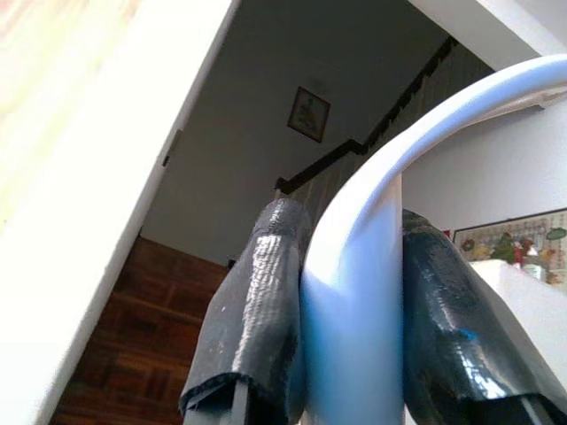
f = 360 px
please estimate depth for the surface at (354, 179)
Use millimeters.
69 millimeters.
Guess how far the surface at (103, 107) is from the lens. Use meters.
0.680 meters.
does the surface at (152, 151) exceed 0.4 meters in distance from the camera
Yep.
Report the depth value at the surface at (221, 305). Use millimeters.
60 millimeters.
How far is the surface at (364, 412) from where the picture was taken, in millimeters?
61 millimeters.
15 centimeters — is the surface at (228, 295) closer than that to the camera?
Yep.
